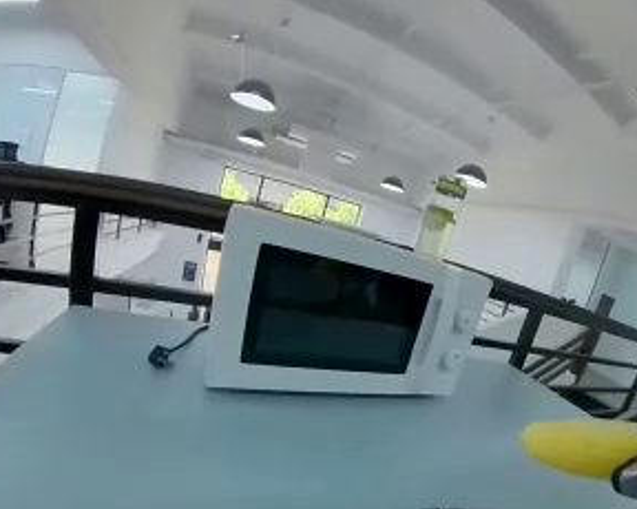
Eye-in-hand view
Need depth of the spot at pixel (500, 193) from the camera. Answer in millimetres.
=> Estimated at 5358 millimetres.
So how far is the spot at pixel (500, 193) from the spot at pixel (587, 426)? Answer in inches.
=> Estimated: 239.5 inches.
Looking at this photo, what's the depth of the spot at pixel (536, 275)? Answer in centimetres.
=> 438.4 centimetres or so.
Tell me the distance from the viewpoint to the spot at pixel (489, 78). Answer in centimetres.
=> 430.5 centimetres, roughly.
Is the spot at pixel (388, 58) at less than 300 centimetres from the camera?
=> nope
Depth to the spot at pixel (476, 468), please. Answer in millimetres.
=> Looks like 351 millimetres.
